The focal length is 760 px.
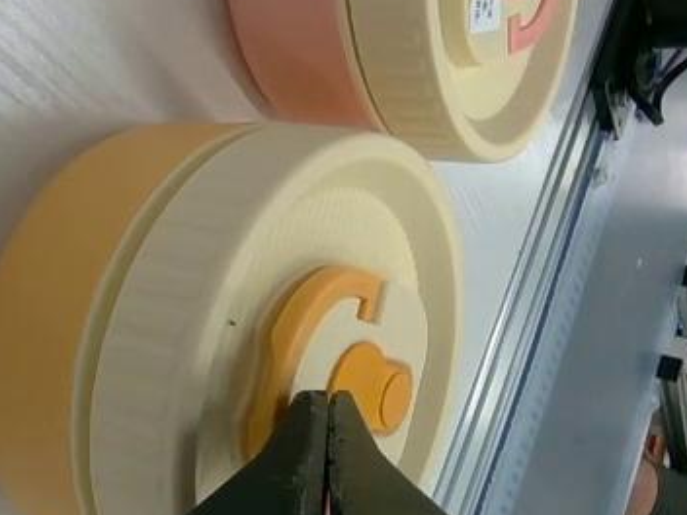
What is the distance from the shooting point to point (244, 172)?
0.146 m

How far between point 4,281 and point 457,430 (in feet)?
0.978

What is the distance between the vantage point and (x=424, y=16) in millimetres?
180

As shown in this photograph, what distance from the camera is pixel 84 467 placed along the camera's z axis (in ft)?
0.451

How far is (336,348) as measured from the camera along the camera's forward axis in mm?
162

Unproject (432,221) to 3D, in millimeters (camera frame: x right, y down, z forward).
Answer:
(22, -9, 196)

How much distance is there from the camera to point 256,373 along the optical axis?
147 millimetres

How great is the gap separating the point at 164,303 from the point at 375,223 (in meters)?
0.063

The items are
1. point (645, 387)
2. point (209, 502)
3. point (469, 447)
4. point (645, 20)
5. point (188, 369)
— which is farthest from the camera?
point (645, 387)

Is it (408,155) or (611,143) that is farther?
(611,143)

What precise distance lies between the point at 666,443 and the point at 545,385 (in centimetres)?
69.6

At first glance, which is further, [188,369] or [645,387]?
[645,387]

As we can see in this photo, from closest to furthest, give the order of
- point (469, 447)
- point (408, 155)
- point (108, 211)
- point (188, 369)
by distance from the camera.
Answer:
point (188, 369), point (108, 211), point (408, 155), point (469, 447)

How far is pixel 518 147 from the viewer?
0.240 metres

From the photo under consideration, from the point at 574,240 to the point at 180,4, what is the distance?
40.0 centimetres

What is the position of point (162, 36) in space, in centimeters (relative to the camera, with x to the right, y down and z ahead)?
(-4.4, -5.4, 18.9)

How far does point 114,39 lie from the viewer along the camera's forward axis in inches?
6.98

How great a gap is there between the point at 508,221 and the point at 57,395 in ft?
1.051

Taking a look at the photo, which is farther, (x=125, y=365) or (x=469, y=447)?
(x=469, y=447)

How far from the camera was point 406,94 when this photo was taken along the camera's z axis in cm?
19.5

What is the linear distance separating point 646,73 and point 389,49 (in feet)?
1.444

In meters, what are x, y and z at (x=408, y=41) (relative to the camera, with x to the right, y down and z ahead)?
(0.015, -0.051, 0.185)

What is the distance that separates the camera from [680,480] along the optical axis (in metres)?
1.114
